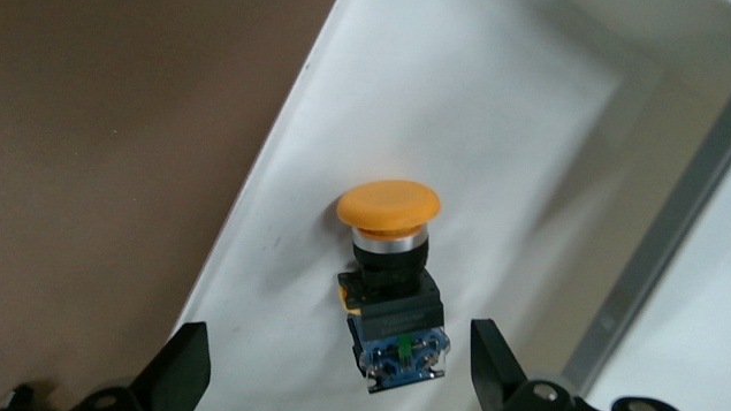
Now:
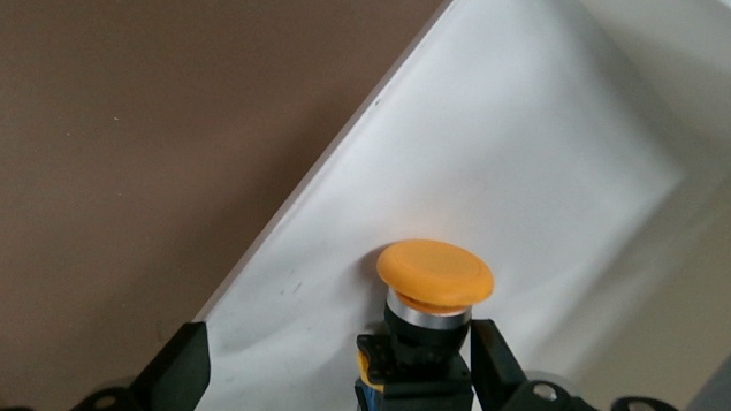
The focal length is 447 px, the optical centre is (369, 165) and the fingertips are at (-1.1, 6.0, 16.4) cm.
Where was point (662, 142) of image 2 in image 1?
[593, 51]
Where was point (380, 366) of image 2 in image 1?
[356, 295]
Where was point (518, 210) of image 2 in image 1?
[464, 139]
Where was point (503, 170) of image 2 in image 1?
[443, 106]
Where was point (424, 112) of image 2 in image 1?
[355, 66]
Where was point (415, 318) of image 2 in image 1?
[377, 247]
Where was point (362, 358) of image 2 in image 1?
[342, 292]
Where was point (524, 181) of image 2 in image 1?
[465, 112]
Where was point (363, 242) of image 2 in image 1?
[324, 195]
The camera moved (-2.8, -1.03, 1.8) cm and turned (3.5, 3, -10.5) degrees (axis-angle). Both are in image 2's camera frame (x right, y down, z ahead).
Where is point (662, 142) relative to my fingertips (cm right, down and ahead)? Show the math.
Match in image 1: (593, 51)
Lens distortion: small
With the camera's turn undone = (593, 51) rotated by (-3.5, -3, 10.5) degrees = (576, 121)
Disparity in x = 576 - 662 = -86 px
Pixels from centre = 576 - 369 = 207 px
Depth = (focal length * move right - pixels from centre * move ahead) / disparity = (447 * (-2.8) - 207 * 1.8) / (-86) = (-1251.6 - 372.6) / (-86) = -1624.2 / (-86) = 18.9 cm
Right of the camera ~ 12.6 cm
Down from the camera ~ -1.0 cm
Offset = (right, down, depth) - fingertips = (12.6, -1.0, 18.9) - (-1.1, 6.0, 16.4) = (13.7, -7.0, 2.5) cm
Between the fingers? no
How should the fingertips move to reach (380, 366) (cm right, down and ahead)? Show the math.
Match in image 1: (356, 295)
Lens distortion: small
With the camera's turn undone = (356, 295) rotated by (-3.5, -3, 10.5) degrees = (306, 319)
Disparity in x = 306 - 380 = -74 px
Pixels from centre = 306 - 369 = -63 px
Depth = (focal length * move right - pixels from centre * move ahead) / disparity = (447 * (-2.8) - (-63) * 1.8) / (-74) = (-1251.6 - (-113.4)) / (-74) = -1138.2 / (-74) = 15.4 cm
Right of the camera = (x - centre x) * depth / focal length = (380 - 369) * 15.4 / 447 = 0.4 cm
Down from the camera = (y - centre y) * depth / focal length = (366 - 165) * 15.4 / 447 = 6.9 cm
Offset = (right, down, depth) - fingertips = (0.4, 6.9, 15.4) - (-1.1, 6.0, 16.4) = (1.5, 0.9, -1.0) cm
Between the fingers? yes
